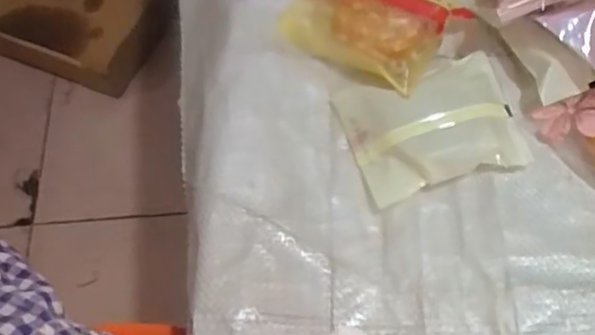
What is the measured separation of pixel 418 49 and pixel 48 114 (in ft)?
3.487

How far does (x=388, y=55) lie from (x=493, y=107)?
0.273 feet

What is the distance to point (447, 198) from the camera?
1.395 feet

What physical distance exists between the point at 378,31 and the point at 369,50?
0.88 inches

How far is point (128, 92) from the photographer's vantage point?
1.288m

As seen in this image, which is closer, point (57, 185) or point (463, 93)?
point (463, 93)

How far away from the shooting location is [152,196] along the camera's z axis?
134.3 centimetres

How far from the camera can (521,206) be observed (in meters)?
0.419

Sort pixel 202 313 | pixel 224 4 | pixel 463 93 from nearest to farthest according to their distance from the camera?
pixel 202 313
pixel 463 93
pixel 224 4

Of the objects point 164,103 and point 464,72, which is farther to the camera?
point 164,103

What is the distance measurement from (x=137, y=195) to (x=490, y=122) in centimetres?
103.8

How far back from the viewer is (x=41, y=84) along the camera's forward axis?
4.289 ft

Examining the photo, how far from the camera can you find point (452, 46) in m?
0.484

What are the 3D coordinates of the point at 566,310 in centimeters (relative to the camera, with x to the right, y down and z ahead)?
(17.2, 9.1, 38.2)

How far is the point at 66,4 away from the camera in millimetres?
1447

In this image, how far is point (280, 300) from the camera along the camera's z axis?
0.394m

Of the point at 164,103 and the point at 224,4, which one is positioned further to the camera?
the point at 164,103

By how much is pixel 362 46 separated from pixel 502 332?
0.716 ft

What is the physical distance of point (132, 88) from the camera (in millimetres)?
1280

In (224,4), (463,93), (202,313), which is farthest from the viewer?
(224,4)

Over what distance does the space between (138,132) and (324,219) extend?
0.947m

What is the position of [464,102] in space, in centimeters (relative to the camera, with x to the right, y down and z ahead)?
(11.7, -4.5, 42.5)

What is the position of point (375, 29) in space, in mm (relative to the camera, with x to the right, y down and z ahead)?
(58, -102, 454)
